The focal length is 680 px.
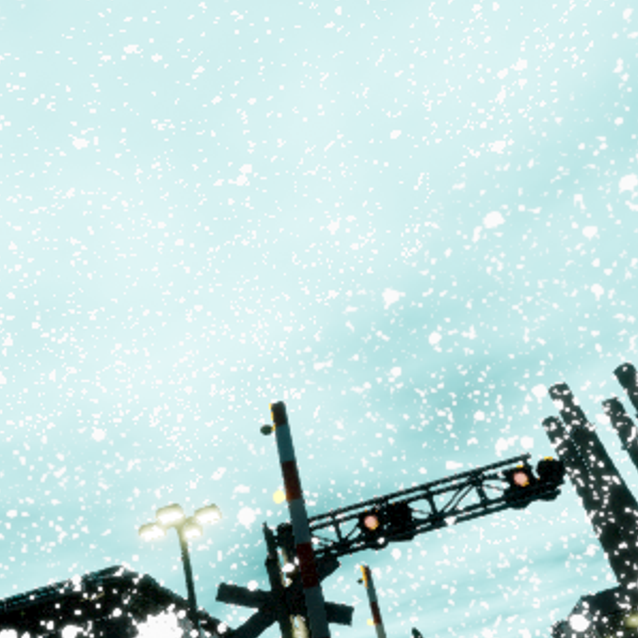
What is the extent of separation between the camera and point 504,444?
38.4 feet

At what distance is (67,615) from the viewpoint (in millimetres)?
35965

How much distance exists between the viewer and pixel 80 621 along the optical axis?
117 feet

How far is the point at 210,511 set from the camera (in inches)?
786

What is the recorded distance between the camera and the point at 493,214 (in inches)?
217

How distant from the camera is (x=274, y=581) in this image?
9570 mm
